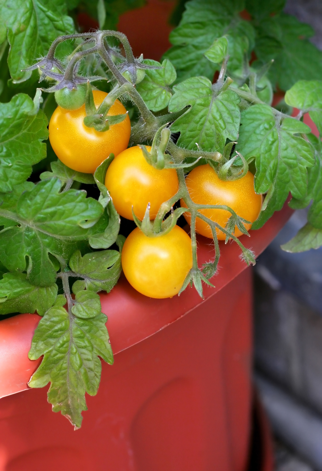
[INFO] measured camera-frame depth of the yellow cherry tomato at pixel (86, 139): 22.5 cm.
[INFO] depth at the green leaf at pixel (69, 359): 22.4 cm.
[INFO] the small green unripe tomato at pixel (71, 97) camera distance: 21.8 cm.
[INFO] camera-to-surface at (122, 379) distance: 25.4 cm.
